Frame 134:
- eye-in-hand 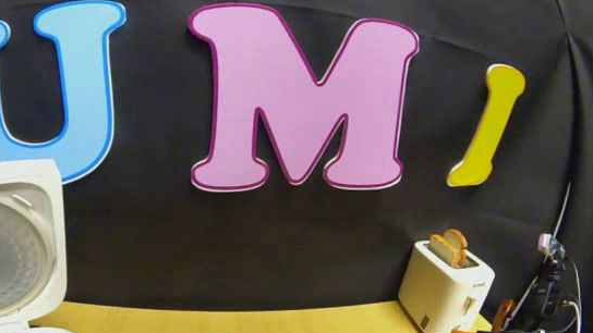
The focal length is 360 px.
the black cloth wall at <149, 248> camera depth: 0.545 meters
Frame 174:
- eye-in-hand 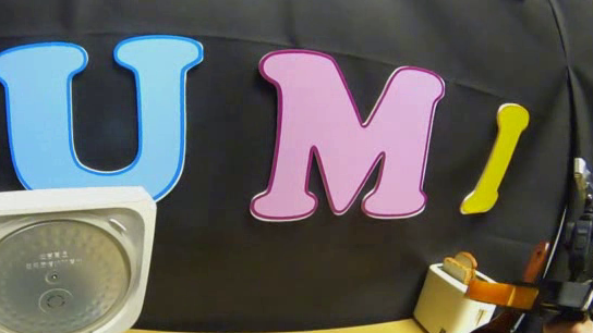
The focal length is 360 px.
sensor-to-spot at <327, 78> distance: 0.553 meters
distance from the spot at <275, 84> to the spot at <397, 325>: 0.686 meters
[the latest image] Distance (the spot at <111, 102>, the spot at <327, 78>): 0.343 meters
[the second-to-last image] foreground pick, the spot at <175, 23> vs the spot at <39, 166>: the spot at <39, 166>
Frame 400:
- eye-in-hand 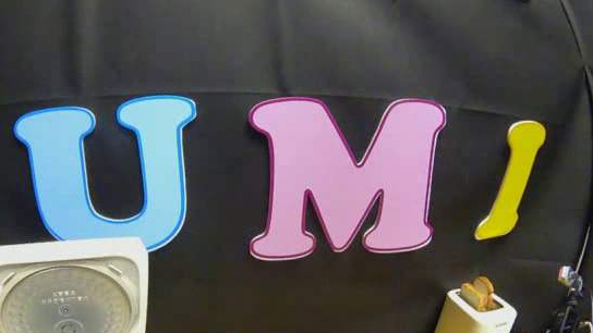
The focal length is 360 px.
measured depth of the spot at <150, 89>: 0.530 meters
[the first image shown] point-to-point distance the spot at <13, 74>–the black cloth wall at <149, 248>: 0.402 meters
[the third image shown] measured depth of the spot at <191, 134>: 0.550 meters
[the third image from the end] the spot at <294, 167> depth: 0.549 meters
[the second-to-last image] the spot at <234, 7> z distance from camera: 0.495 meters
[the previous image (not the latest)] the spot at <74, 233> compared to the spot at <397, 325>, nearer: the spot at <74, 233>
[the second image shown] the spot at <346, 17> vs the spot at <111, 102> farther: the spot at <346, 17>
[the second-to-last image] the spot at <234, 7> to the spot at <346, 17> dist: 0.189 meters
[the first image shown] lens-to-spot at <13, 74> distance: 0.365 meters
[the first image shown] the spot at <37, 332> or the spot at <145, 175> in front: the spot at <37, 332>
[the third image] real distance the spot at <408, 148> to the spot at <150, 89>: 0.458 meters
